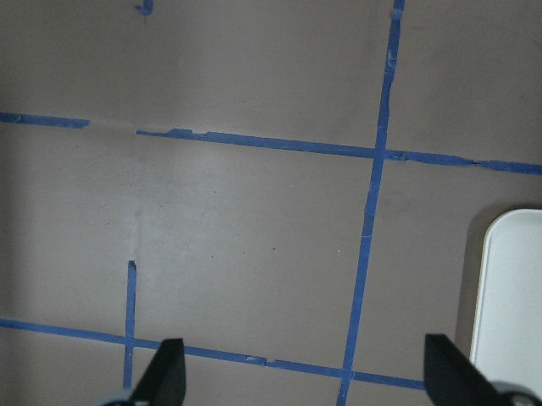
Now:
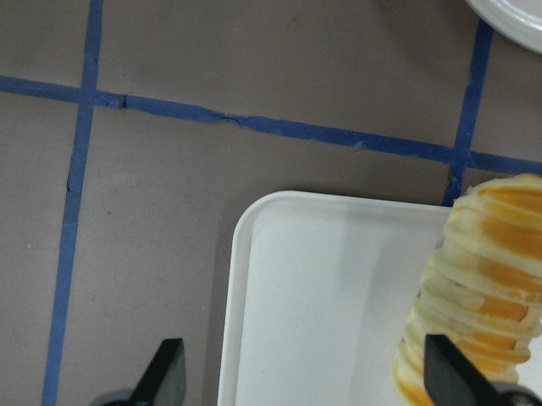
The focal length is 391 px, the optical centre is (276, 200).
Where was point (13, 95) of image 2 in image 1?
[329, 155]
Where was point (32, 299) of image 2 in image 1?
[340, 284]
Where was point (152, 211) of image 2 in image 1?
[422, 224]
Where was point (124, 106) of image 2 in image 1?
[405, 158]
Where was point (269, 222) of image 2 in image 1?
[503, 228]
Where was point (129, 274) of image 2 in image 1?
[406, 265]
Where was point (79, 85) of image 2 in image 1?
[374, 147]
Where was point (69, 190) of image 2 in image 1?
[366, 214]
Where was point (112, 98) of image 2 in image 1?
[396, 154]
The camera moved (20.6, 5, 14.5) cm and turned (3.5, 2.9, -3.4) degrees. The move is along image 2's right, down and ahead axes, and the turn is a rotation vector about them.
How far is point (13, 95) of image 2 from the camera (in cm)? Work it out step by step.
Same point in image 1: (329, 155)
Lens distortion: small
With the camera's turn undone = (329, 155) rotated by (-3.5, -2.9, 3.4) degrees = (311, 182)
Disparity in x = 311 − 13 = 298 px
Pixels from centre = 311 − 276 = 35 px
Depth = (focal length × move right − pixels from centre × move ahead) ÷ disparity = (391 × 20.6 − 35 × 14.5) ÷ 298 = (8054.6 − 507.5) ÷ 298 = 7547.1 ÷ 298 = 25.3 cm
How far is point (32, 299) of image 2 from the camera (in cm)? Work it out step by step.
Same point in image 1: (340, 284)
Lens distortion: small
With the camera's turn undone = (340, 284) rotated by (-3.5, -2.9, 3.4) degrees = (315, 312)
Disparity in x = 315 − 32 = 283 px
Pixels from centre = 315 − 276 = 39 px
Depth = (focal length × move right − pixels from centre × move ahead) ÷ disparity = (391 × 20.6 − 39 × 14.5) ÷ 283 = (8054.6 − 565.5) ÷ 283 = 7489.1 ÷ 283 = 26.5 cm
